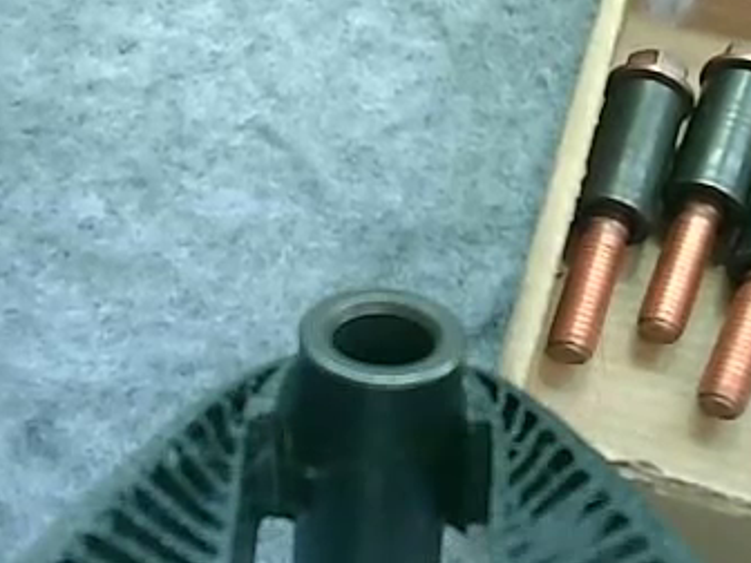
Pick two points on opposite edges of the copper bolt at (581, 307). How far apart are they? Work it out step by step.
Physical size ≈ 3.2 cm
Endpoints: (565, 363), (609, 217)
Size in the image = √((609 - 565)² + (363 - 217)²) = 152 px
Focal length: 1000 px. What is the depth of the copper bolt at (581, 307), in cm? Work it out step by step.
Depth = focal length · physical size / size in the image = 1000 · 3.2 / 152 = 21.1 cm
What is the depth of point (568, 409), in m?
0.20
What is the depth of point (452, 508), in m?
0.12
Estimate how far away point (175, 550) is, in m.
0.09
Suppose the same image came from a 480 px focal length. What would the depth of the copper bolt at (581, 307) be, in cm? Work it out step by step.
Depth = focal length · physical size / size in the image = 480 · 3.2 / 152 = 10.1 cm
